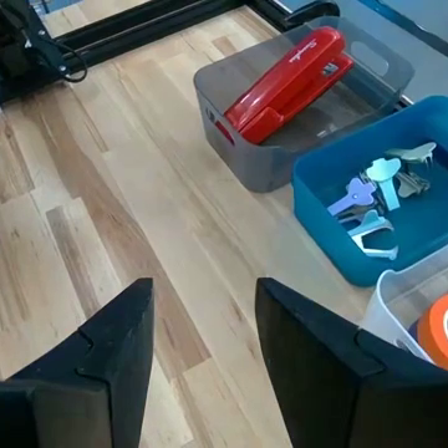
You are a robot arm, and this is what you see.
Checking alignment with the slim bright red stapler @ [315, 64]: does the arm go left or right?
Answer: right
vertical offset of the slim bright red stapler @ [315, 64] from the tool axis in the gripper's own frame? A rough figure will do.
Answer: up 6 cm
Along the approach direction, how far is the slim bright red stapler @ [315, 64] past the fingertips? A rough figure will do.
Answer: 36 cm
